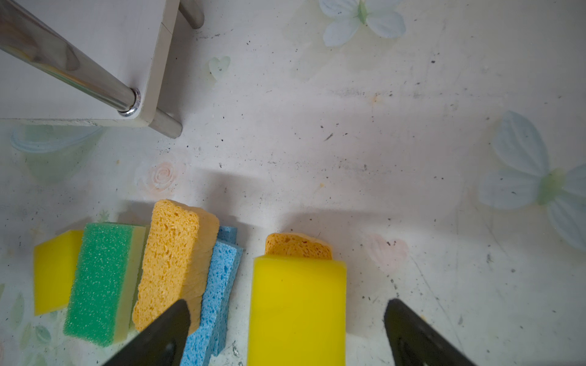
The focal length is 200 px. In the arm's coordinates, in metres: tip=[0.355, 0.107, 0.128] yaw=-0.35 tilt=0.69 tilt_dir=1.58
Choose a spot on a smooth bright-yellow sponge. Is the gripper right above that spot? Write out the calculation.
Smooth bright-yellow sponge: pixel (298, 303)
Going straight down, the gripper lands at: (307, 282)
Gap right in the picture: about -0.007 m
Gap up in the picture: about -0.013 m
Picture right, in the arm's axes = (cos(yaw), sin(yaw)) = (cos(-0.35), sin(-0.35)) = (0.939, -0.343)
Picture up, in the arm's axes = (-sin(yaw), cos(yaw)) = (0.343, 0.939)
Move = gap right * picture right + gap up * picture up = -0.007 * (0.939, -0.343) + (-0.013) * (0.343, 0.939) = (-0.011, -0.010) m
New position = tip + move = (0.355, 0.107) + (-0.011, -0.010) = (0.344, 0.097) m
Distance to move = sqrt((-0.011)^2 + (-0.010)^2) = 0.015 m
Lined up (within 0.02 m)? 0.015 < 0.02, so yes
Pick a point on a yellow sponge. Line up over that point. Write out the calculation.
Yellow sponge: pixel (184, 227)
Going straight down, the gripper lands at: (307, 282)
Gap right in the picture: about -0.111 m
Gap up in the picture: about 0.037 m
Picture right, in the arm's axes = (cos(yaw), sin(yaw)) = (cos(-0.35), sin(-0.35)) = (0.939, -0.343)
Picture up, in the arm's axes = (-sin(yaw), cos(yaw)) = (0.343, 0.939)
Move = gap right * picture right + gap up * picture up = -0.111 * (0.939, -0.343) + 0.037 * (0.343, 0.939) = (-0.092, 0.073) m
New position = tip + move = (0.355, 0.107) + (-0.092, 0.073) = (0.263, 0.180) m
Distance to move = sqrt((-0.092)^2 + 0.073^2) = 0.117 m
Already lined up (within 0.02 m)? 0.117 >= 0.02, so no
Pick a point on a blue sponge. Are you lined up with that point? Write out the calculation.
Blue sponge: pixel (206, 342)
Going straight down, the gripper lands at: (307, 282)
Gap right in the picture: about -0.103 m
Gap up in the picture: about -0.061 m
Picture right, in the arm's axes = (cos(yaw), sin(yaw)) = (cos(-0.35), sin(-0.35)) = (0.939, -0.343)
Picture up, in the arm's axes = (-sin(yaw), cos(yaw)) = (0.343, 0.939)
Move = gap right * picture right + gap up * picture up = -0.103 * (0.939, -0.343) + (-0.061) * (0.343, 0.939) = (-0.118, -0.022) m
New position = tip + move = (0.355, 0.107) + (-0.118, -0.022) = (0.237, 0.085) m
Distance to move = sqrt((-0.118)^2 + (-0.022)^2) = 0.120 m
Lined up (within 0.02 m)? 0.120 >= 0.02, so no
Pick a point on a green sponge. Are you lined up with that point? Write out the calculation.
Green sponge: pixel (113, 243)
Going straight down, the gripper lands at: (307, 282)
Gap right in the picture: about -0.218 m
Gap up in the picture: about 0.024 m
Picture right, in the arm's axes = (cos(yaw), sin(yaw)) = (cos(-0.35), sin(-0.35)) = (0.939, -0.343)
Picture up, in the arm's axes = (-sin(yaw), cos(yaw)) = (0.343, 0.939)
Move = gap right * picture right + gap up * picture up = -0.218 * (0.939, -0.343) + 0.024 * (0.343, 0.939) = (-0.196, 0.097) m
New position = tip + move = (0.355, 0.107) + (-0.196, 0.097) = (0.159, 0.204) m
Distance to move = sqrt((-0.196)^2 + 0.097^2) = 0.219 m
Lined up (within 0.02 m)? 0.219 >= 0.02, so no
